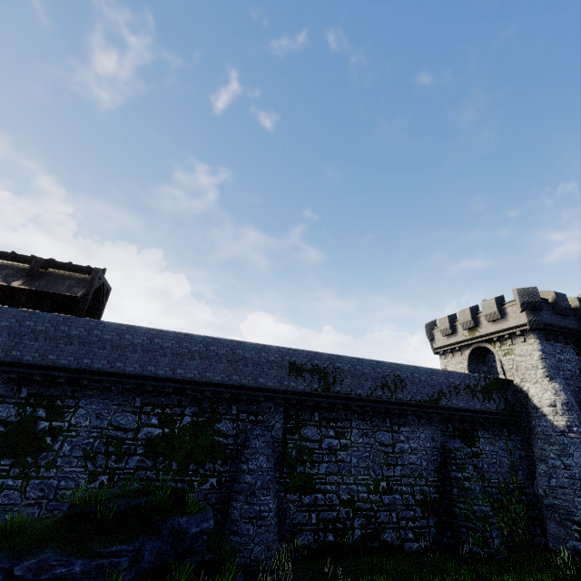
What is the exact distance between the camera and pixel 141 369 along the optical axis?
15258mm

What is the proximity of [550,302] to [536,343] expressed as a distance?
3.83 metres

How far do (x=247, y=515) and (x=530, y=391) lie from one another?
840 inches

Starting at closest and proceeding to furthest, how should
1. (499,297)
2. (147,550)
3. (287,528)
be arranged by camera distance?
(147,550), (287,528), (499,297)

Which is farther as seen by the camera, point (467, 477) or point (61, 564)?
point (467, 477)

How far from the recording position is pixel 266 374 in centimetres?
1714

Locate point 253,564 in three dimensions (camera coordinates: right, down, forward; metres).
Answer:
(-1.59, 11.81, 12.53)

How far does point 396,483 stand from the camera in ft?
57.6

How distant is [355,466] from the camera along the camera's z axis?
17.2 m

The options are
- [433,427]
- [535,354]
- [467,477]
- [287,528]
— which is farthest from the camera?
[535,354]

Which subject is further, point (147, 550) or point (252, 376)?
point (252, 376)

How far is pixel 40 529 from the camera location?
29.5 ft

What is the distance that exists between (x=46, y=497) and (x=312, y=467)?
494 inches

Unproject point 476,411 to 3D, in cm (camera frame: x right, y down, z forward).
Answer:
(1323, 864, 2070)

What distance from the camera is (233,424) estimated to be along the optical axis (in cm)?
1606

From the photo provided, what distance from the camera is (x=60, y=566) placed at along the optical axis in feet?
26.3

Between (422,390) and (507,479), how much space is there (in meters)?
8.40

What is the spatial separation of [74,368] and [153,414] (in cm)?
446

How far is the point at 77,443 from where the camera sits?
13.7m

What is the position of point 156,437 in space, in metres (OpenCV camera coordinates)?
(-6.80, 7.45, 14.76)

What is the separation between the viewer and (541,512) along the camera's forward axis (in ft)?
64.1

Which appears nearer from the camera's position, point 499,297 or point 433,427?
point 433,427

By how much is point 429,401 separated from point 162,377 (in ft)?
56.2
